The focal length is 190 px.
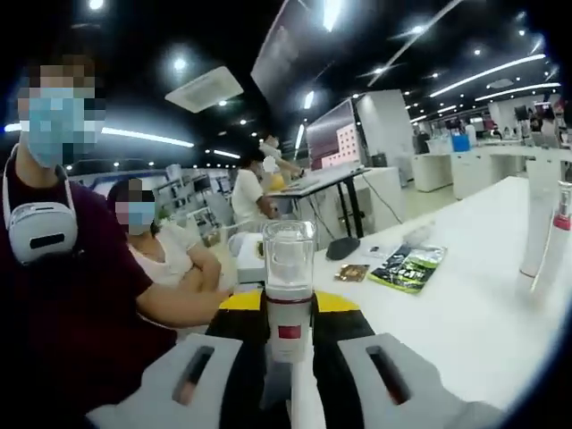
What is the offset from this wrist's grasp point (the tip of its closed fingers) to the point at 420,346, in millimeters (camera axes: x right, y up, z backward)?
(151, -113, -17)

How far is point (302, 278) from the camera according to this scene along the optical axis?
0.106 metres

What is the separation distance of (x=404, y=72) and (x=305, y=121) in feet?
9.254

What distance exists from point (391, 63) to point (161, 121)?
4561 millimetres

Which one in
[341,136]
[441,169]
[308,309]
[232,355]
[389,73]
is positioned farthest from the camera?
[389,73]

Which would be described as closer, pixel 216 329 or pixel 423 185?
pixel 216 329

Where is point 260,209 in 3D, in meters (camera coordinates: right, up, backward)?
(-0.248, 0.007, -1.599)

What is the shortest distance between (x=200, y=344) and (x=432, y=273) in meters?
0.354

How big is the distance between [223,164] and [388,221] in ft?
13.968

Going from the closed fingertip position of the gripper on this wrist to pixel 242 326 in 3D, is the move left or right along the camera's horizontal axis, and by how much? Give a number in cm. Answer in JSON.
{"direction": "left", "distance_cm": 3.3}

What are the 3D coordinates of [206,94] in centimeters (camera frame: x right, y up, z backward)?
(-122.6, 172.1, -222.6)

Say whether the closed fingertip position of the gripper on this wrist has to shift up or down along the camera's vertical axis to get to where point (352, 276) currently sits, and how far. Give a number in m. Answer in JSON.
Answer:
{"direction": "down", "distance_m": 0.076}

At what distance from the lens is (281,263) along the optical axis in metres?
0.107

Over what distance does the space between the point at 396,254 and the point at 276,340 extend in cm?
35.2

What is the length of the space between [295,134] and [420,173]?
2997mm

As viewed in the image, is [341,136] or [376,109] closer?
[341,136]

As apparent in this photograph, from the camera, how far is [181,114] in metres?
2.764

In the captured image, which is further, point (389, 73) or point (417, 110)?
point (417, 110)

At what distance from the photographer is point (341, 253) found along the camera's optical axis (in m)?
0.441

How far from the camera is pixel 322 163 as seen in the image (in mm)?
786

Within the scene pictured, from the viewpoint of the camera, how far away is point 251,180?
1500mm

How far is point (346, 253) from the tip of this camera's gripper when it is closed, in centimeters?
33.8

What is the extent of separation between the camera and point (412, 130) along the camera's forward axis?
3.615 m

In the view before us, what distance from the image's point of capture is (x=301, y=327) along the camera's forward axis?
0.101 metres

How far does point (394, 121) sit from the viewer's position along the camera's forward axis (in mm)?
3671

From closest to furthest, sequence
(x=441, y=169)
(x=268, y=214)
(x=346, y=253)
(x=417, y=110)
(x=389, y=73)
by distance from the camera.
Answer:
(x=346, y=253), (x=268, y=214), (x=441, y=169), (x=389, y=73), (x=417, y=110)

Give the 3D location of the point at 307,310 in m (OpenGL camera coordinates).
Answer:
(0.011, -0.061, -0.103)
